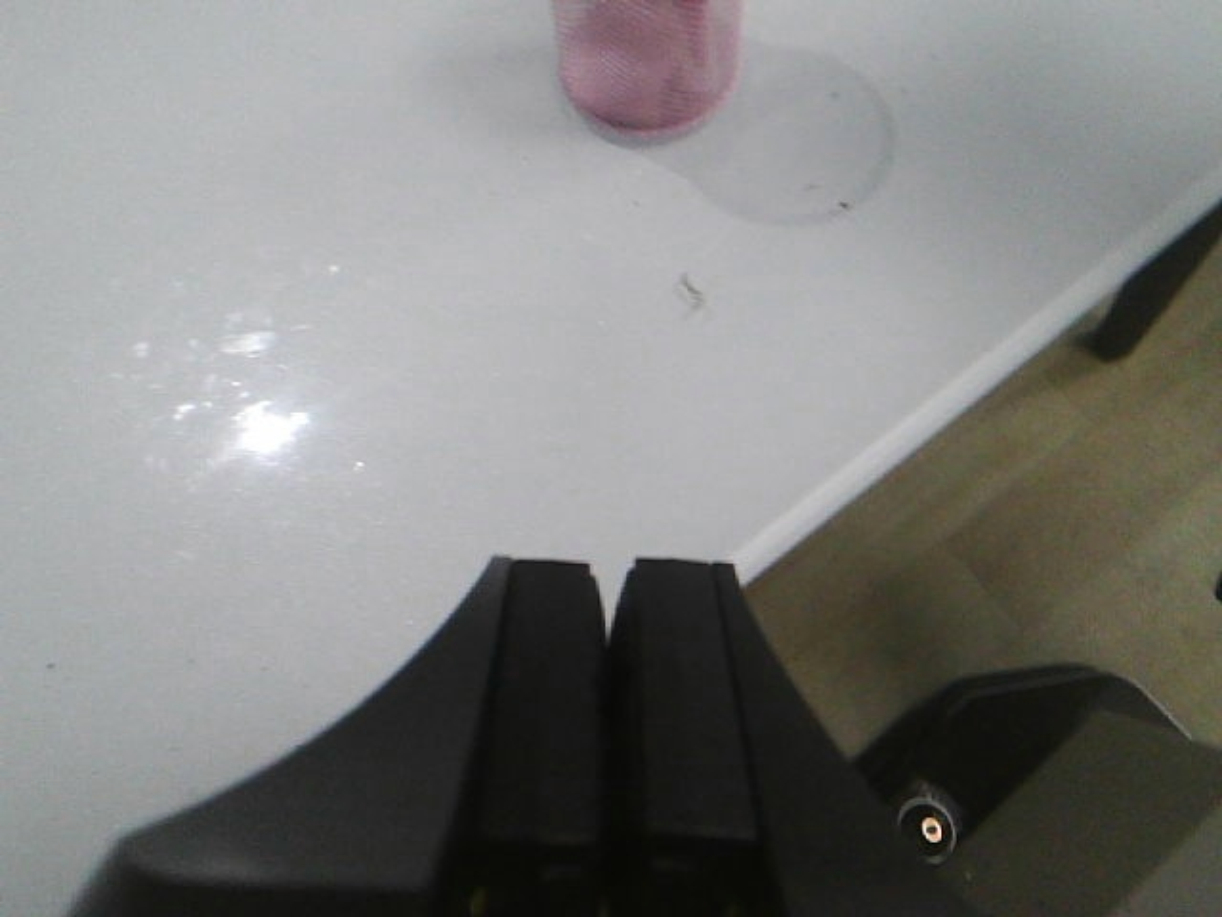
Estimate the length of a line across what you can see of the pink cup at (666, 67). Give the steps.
Physical size: about 7.5 cm
Edges: (560, 67), (737, 67)
Size in pixels = 737 - 560 = 177 px
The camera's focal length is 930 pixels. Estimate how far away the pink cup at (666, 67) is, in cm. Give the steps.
Depth = focal length * physical size / size in pixels = 930 * 7.5 / 177 = 39.4 cm
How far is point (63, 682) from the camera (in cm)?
33.2
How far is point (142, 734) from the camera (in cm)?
32.4
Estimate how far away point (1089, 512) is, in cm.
111.8
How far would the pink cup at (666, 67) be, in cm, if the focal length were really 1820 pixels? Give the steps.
Depth = focal length * physical size / size in pixels = 1820 * 7.5 / 177 = 77.1 cm
